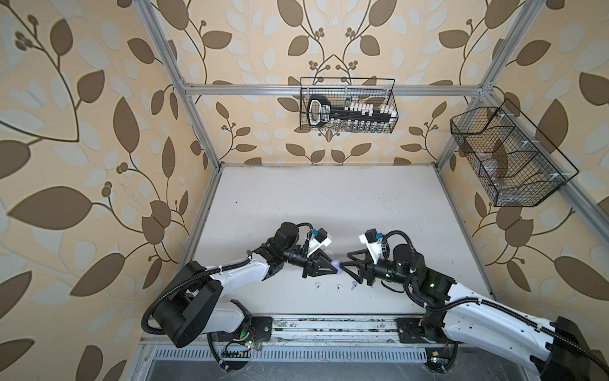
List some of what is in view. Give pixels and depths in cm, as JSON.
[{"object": "black tool with white pieces", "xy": [321, 111], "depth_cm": 84.7}]
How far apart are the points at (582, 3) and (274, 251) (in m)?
1.104
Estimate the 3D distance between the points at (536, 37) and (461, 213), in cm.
68.8
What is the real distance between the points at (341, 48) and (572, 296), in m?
1.002
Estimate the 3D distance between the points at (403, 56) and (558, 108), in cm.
48.3
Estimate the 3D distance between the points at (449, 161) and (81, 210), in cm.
142.0
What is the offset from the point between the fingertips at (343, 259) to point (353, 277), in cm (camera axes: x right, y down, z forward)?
2.0, 3.4, -5.6
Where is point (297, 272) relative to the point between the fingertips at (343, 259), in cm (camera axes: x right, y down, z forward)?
-14.4, 3.1, -2.4
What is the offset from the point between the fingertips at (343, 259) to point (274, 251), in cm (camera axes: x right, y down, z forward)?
-20.8, -3.7, -3.9
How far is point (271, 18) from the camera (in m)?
0.766
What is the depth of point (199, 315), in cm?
42.3
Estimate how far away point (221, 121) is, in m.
1.066
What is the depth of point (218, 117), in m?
1.043
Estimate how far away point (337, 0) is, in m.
0.734
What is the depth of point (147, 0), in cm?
73.0
